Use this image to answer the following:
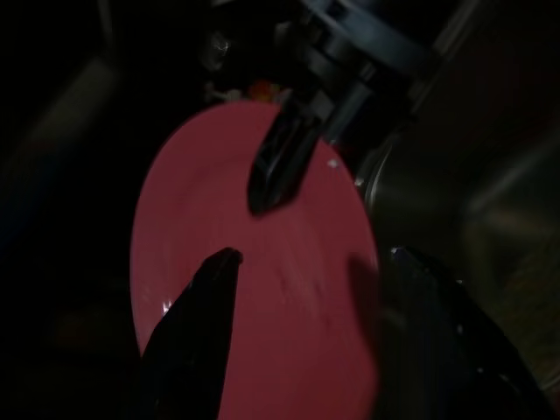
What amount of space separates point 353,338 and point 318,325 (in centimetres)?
2.4

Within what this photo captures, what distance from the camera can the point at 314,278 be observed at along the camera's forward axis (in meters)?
0.176

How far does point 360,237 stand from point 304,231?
0.036 meters

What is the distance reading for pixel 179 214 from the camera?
0.245 m

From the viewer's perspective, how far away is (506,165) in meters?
0.504

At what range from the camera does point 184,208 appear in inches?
9.60

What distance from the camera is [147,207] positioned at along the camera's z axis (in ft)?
0.820

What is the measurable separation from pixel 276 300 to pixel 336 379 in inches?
2.05

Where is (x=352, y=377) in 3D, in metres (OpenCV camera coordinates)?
(0.029, 0.070, 0.148)

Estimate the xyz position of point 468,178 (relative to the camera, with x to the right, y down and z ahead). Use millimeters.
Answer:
(278, -48, 535)

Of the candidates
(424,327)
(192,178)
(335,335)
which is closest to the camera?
(424,327)

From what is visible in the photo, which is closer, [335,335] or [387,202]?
[335,335]

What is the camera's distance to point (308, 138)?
0.166 meters

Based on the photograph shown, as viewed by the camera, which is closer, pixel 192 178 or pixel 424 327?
pixel 424 327

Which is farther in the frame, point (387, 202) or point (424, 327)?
point (387, 202)

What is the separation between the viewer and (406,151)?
52.4cm

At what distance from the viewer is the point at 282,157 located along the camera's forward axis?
0.571ft

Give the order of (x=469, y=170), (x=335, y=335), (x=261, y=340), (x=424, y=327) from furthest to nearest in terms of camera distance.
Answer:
(x=469, y=170) > (x=261, y=340) > (x=335, y=335) > (x=424, y=327)

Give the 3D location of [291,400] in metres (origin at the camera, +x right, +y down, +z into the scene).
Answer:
(0.004, 0.091, 0.171)

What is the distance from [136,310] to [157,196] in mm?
80

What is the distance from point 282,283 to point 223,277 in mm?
104

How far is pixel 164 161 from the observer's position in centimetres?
23.7
